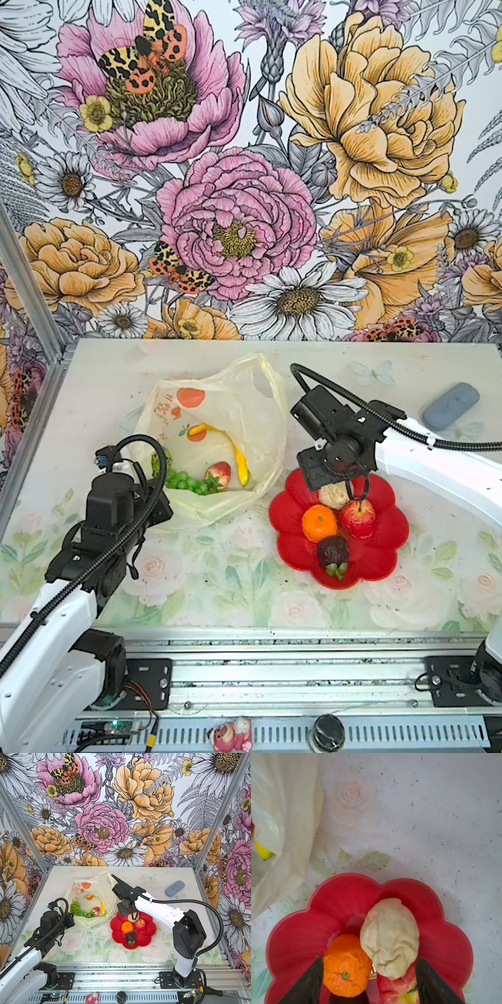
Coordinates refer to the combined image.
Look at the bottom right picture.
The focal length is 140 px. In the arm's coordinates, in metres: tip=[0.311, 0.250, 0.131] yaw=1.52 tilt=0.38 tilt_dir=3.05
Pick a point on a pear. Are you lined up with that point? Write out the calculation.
Pear: pixel (390, 937)
Going straight down, the gripper lands at: (367, 927)
Offset right in the image: about 0.023 m
Offset up in the image: about -0.003 m
Image right, in the arm's axes = (cos(yaw), sin(yaw)) = (cos(1.52), sin(1.52)) = (0.051, 0.999)
Image up, in the arm's axes = (-sin(yaw), cos(yaw)) = (-0.999, 0.051)
Move = offset right * image right + offset up * image up = 0.023 * (0.051, 0.999) + (-0.003) * (-0.999, 0.051) = (0.004, 0.023) m
New position = tip + move = (0.311, 0.250) + (0.004, 0.023) = (0.315, 0.273) m
Length of the move = sqrt(0.004^2 + 0.023^2) = 0.023 m
Lined up (within 0.02 m)? 0.023 >= 0.02, so no
